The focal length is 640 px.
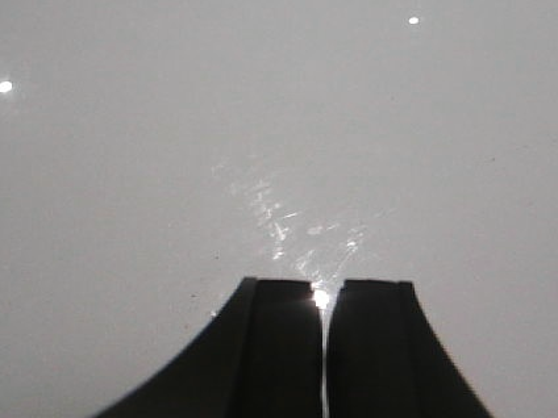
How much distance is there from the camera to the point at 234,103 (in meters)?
0.52

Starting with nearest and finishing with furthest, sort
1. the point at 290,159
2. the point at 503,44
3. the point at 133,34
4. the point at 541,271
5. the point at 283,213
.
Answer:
the point at 541,271 → the point at 283,213 → the point at 290,159 → the point at 503,44 → the point at 133,34

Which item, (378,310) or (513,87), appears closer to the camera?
(378,310)

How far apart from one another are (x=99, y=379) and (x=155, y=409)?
1.082 ft

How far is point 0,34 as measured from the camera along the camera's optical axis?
0.63 meters

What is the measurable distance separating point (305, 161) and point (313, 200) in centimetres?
3.7

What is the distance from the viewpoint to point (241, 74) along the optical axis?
21.14 inches

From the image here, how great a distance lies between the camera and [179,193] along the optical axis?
46.6cm

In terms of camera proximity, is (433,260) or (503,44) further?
(503,44)

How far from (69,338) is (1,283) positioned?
7.2 centimetres

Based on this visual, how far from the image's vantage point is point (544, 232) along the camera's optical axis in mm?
394

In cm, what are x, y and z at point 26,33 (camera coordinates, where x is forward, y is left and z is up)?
(62.5, 23.6, 16.6)

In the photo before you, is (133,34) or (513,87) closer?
(513,87)

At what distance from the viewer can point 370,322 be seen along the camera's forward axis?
102 millimetres

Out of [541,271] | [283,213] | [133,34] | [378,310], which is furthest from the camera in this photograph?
[133,34]

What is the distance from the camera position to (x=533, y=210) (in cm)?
40.5

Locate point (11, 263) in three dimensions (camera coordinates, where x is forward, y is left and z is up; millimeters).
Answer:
(453, 178, -36)

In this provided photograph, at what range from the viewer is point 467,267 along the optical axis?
1.274 ft

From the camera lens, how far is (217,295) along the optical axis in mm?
407

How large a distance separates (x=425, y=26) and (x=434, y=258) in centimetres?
23.5

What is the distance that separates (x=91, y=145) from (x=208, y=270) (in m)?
0.16

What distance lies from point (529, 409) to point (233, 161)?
0.26 metres

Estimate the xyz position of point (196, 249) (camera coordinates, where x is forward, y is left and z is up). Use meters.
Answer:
(0.433, 0.054, -0.026)
